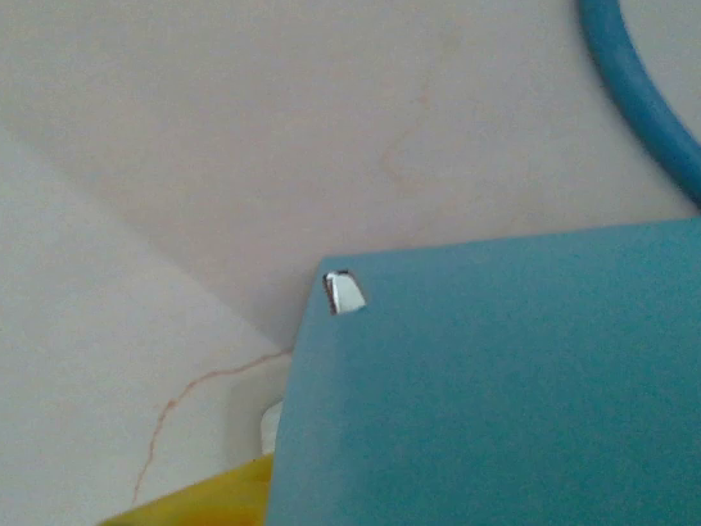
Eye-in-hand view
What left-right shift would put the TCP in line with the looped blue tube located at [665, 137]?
right by 0.091 m
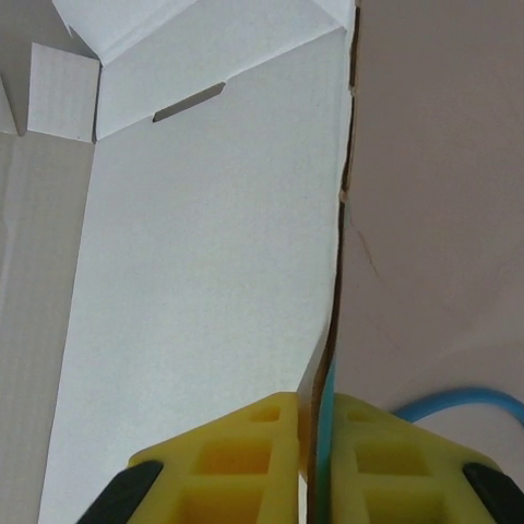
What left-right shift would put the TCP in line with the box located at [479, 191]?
right by 0.106 m
